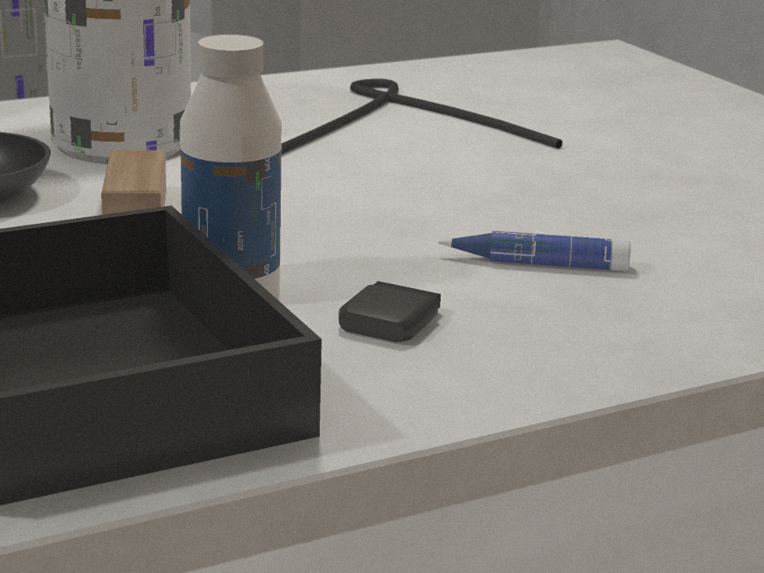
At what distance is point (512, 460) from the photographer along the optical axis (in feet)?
2.098

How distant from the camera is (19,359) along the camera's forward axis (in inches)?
26.50

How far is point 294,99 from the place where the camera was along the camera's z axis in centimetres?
108.2

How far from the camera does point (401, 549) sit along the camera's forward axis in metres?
1.897

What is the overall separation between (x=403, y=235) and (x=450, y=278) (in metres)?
0.064

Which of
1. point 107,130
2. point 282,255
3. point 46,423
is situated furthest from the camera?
point 107,130

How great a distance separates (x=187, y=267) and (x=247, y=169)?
54 millimetres

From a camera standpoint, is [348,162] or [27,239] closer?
[27,239]

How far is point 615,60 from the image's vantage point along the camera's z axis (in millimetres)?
1216

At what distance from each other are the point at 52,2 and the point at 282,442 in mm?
404

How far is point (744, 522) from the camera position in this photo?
6.512ft

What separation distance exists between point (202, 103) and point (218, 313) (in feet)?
0.324

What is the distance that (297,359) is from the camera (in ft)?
1.984

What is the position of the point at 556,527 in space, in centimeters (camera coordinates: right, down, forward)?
(22.3, 30.8, 195.8)

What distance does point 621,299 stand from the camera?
0.767 metres

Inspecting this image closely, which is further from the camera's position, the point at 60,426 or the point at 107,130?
the point at 107,130

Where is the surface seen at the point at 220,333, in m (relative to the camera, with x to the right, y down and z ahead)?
(-0.073, 0.021, 0.694)
